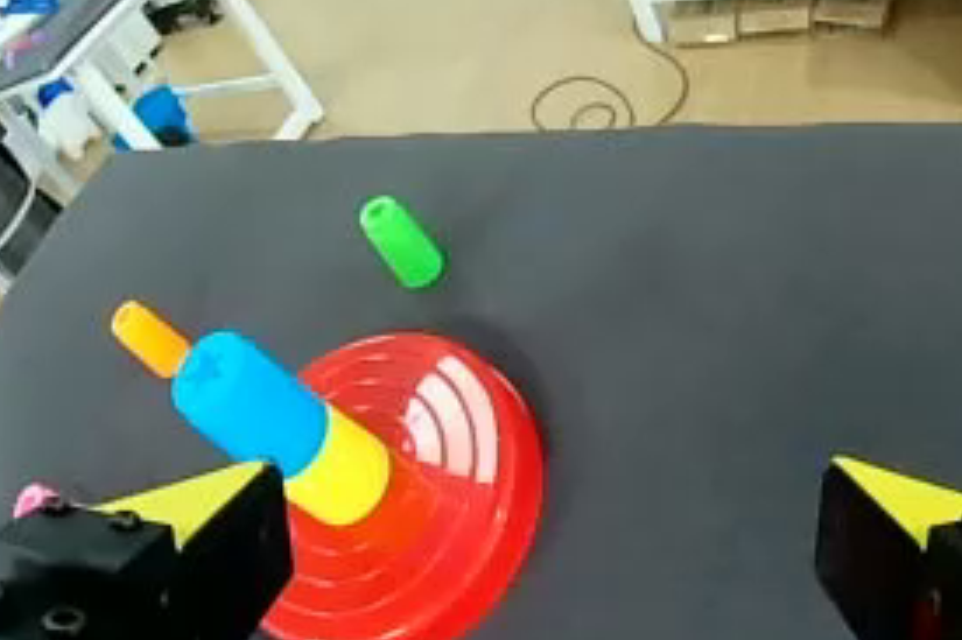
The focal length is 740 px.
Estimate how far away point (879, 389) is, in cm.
28.0
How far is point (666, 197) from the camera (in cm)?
39.8
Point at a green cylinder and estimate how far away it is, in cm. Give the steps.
Pixel: (404, 246)
Edges: (369, 200), (431, 280)
Size in pixels = √((431 − 369)² + (280 − 200)²) = 101 px
Real size ≈ 5.8 cm
Distance = focal length × real size / size in pixels = 740 × 5.8 / 101 = 42.5 cm
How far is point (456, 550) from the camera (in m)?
0.276
